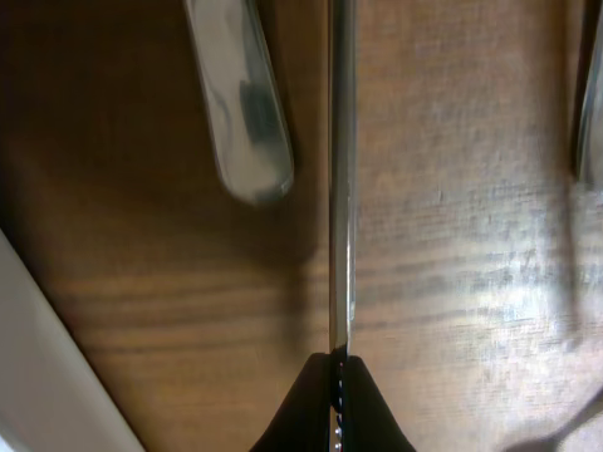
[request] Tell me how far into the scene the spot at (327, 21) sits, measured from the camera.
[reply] 85 millimetres
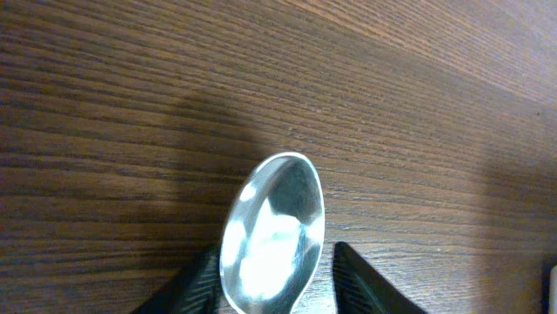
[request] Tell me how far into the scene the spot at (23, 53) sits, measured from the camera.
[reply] 79 millimetres
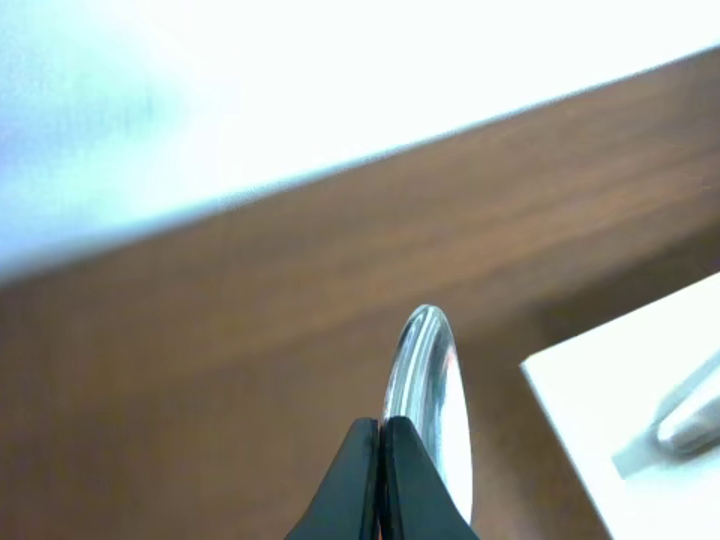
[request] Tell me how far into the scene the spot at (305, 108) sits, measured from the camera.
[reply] 399 millimetres
